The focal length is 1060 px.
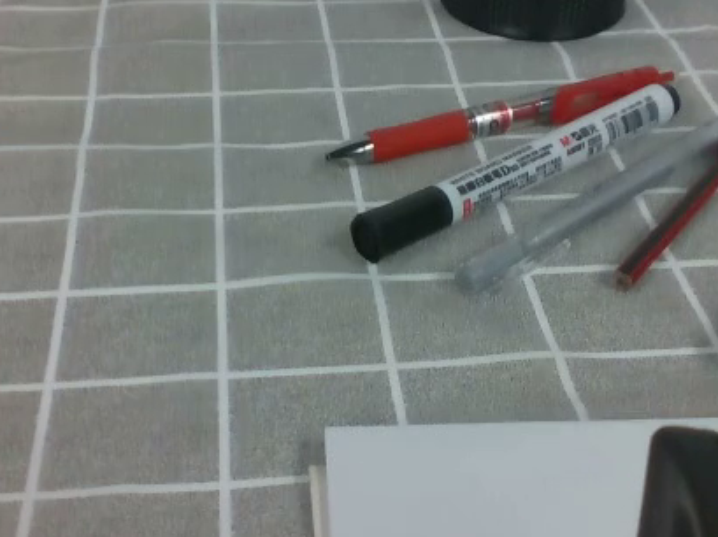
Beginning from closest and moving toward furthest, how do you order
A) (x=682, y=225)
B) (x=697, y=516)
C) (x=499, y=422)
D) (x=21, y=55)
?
(x=697, y=516)
(x=499, y=422)
(x=682, y=225)
(x=21, y=55)

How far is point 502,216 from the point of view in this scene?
14.29 inches

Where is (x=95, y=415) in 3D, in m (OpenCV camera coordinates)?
(-0.072, 0.040, 0.289)

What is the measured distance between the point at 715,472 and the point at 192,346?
8.89 inches

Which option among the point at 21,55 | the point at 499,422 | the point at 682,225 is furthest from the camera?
the point at 21,55

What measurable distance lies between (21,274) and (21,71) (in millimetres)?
129

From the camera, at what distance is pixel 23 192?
366 mm

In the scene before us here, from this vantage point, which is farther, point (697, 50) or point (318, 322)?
point (697, 50)

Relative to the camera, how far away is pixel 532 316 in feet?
1.066

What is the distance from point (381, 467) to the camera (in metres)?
0.274

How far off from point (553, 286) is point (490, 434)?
70 millimetres

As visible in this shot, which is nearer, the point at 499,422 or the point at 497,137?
the point at 499,422

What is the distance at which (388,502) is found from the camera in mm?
266

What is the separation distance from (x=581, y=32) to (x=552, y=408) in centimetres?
21.9

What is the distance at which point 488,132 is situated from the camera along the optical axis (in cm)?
39.9

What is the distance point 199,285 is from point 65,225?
5.5 centimetres

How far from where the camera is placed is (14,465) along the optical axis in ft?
0.901

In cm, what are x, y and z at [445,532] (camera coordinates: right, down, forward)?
(2.1, 6.5, 26.0)

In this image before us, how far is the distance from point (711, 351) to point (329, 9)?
0.243 metres

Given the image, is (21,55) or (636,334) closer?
(636,334)

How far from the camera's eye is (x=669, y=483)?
10.8 cm

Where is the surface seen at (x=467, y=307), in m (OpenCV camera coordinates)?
(0.033, 0.012, 0.328)

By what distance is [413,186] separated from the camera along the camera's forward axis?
0.376 meters
